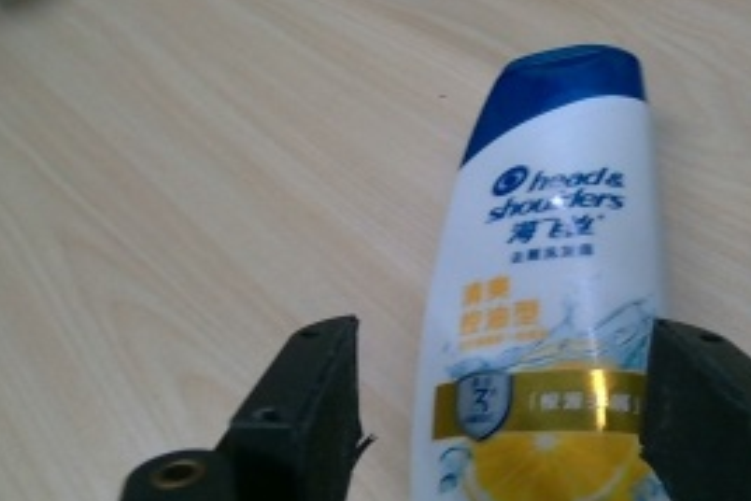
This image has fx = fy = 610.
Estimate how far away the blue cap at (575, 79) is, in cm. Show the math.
True span ≈ 4.5 cm
Endpoints: (482, 113), (638, 58)
Span in the image = √((638 - 482)² + (113 - 58)²) = 165 px
Depth = focal length · true span / span in the image = 610 · 4.5 / 165 = 16.6 cm
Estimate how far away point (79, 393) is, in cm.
19.4
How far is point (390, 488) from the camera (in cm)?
16.1
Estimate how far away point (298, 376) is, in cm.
8.0
